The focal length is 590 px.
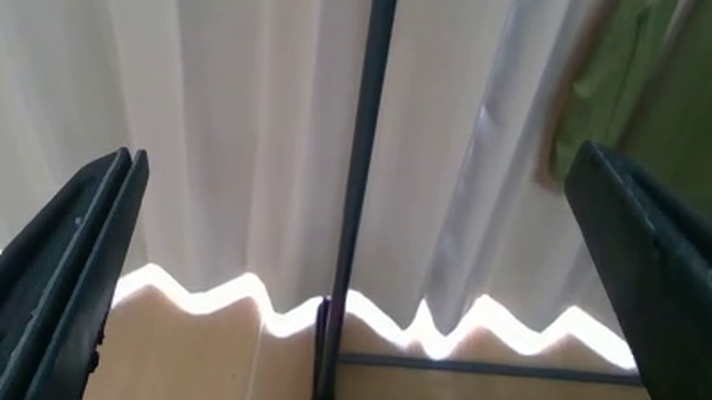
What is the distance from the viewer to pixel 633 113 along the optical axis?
2.442 feet

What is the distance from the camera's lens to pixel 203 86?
0.788 m

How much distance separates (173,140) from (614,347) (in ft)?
2.837

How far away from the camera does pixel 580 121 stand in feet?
2.560

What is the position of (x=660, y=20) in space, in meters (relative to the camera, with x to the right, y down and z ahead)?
(0.331, -0.197, 0.664)

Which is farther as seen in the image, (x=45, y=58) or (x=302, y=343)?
(x=302, y=343)

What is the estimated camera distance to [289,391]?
101.9 cm

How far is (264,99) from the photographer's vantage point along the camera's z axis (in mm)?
832

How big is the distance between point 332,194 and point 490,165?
24.4cm

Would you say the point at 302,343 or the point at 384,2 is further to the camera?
the point at 302,343

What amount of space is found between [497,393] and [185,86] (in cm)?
73.7

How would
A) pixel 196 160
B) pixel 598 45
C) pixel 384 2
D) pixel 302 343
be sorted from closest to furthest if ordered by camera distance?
pixel 384 2, pixel 598 45, pixel 196 160, pixel 302 343

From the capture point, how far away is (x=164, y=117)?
838 mm

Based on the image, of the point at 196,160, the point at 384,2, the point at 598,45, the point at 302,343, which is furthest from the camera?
the point at 302,343

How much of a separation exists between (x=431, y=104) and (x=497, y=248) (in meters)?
0.322

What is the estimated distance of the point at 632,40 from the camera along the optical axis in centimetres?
69.2

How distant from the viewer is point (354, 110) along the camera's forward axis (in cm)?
82.6

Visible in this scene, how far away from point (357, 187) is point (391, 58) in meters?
0.217

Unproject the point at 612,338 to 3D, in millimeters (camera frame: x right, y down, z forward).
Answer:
(465, 252, 1120)

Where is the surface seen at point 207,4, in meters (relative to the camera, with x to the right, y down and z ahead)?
(-0.183, -0.240, 0.706)

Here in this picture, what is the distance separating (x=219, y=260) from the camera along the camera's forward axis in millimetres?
1071

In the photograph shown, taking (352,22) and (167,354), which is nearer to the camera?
(352,22)

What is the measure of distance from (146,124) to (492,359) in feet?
2.405
